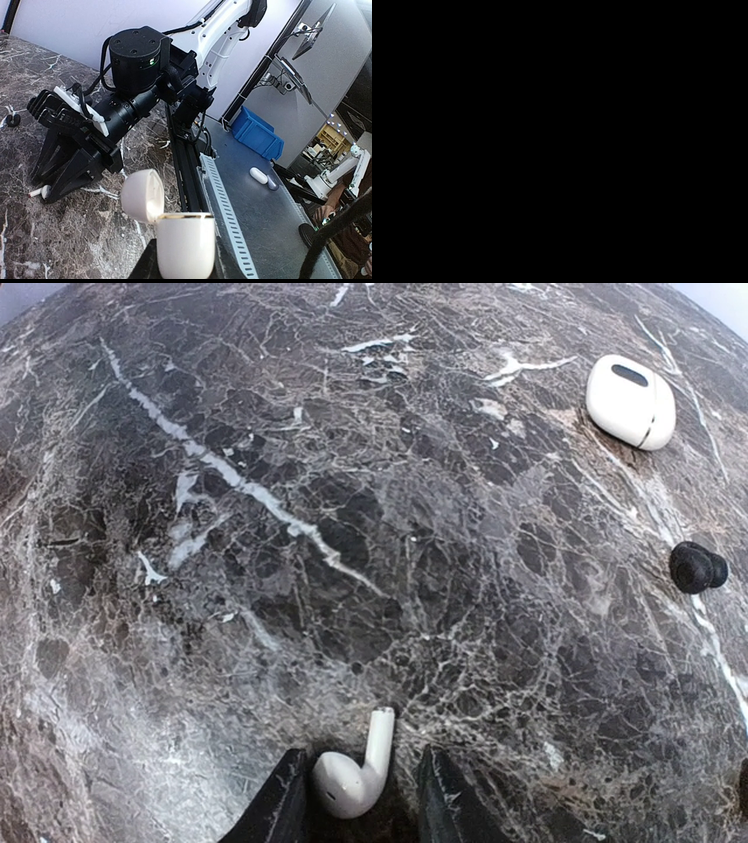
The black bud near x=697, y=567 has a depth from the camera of 11 cm.
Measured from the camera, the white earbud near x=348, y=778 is 9 cm away.
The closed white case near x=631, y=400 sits 13 cm from the camera.
